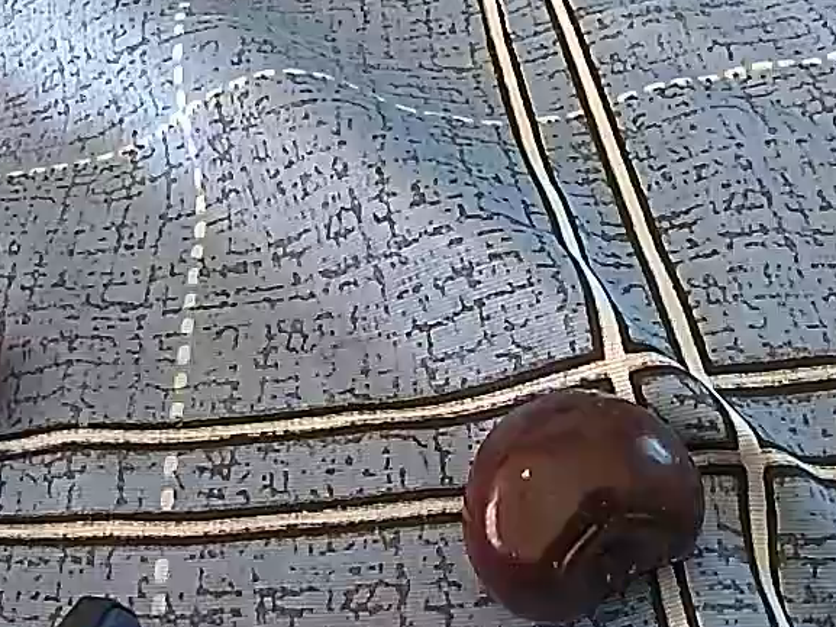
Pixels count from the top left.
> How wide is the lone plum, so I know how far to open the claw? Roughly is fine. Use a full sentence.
The span of the lone plum from edge to edge is 3 cm.
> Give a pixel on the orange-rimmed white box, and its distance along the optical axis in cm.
I can't find the orange-rimmed white box in this picture.
